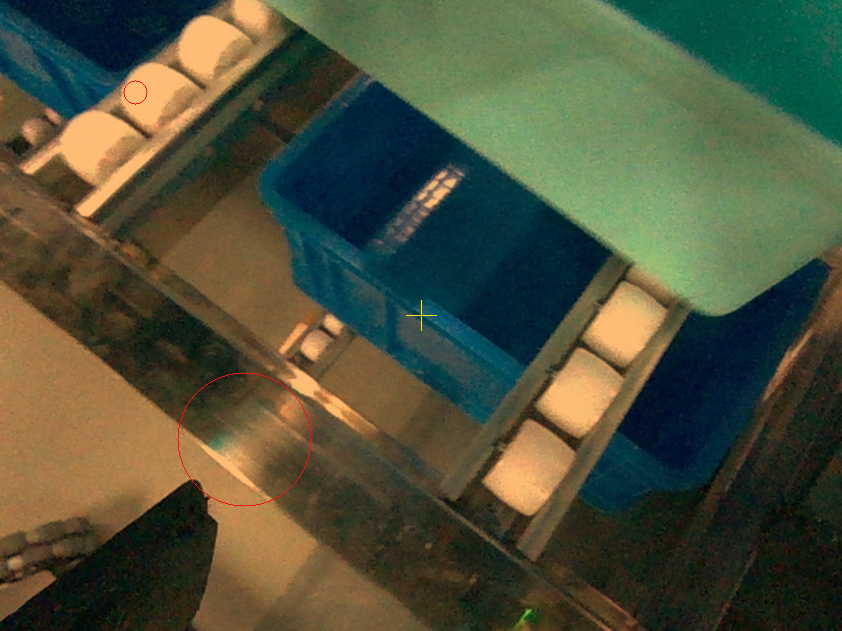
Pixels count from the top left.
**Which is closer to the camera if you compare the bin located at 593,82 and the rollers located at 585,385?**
the bin

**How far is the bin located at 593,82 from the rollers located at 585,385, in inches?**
about 4.3 inches

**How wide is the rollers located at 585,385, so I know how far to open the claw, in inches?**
about 1.7 inches

